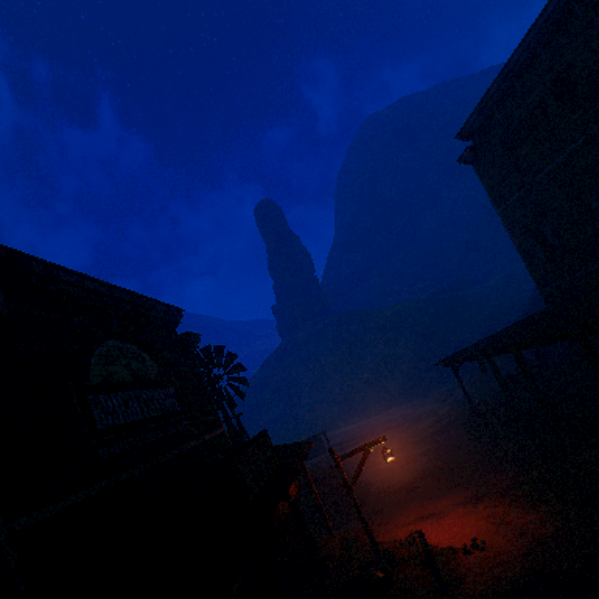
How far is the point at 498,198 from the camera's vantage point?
909 inches

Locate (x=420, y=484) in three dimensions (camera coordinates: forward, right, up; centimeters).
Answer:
(1945, 472, -729)

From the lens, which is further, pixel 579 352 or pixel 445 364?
pixel 445 364

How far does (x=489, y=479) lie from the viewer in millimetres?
16748

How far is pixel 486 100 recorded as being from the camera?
20.8 metres

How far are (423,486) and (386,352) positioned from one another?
39.6 meters

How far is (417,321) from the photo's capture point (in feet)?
195

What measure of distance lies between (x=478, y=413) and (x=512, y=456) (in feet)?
20.4

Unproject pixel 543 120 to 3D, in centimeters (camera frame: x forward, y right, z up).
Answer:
(1879, 864, 629)

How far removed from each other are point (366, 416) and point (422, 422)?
61.3 feet

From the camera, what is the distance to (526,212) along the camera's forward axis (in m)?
21.6

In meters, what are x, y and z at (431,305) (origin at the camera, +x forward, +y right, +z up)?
(62.32, 16.08, -0.98)

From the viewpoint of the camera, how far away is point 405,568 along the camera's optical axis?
41.3 ft

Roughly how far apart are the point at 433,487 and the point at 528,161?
13.1 meters

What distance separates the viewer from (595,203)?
17926mm

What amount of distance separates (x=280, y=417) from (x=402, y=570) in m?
58.9

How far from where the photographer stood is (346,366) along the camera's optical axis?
61.7 m

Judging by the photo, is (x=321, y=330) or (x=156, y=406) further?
(x=321, y=330)

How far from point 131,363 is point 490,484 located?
40.1 ft

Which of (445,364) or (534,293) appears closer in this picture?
(445,364)

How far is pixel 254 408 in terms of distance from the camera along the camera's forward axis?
7818 centimetres

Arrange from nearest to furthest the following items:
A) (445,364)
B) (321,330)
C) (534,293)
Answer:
1. (445,364)
2. (534,293)
3. (321,330)

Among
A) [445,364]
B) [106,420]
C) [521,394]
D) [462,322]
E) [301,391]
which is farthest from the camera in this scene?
[301,391]
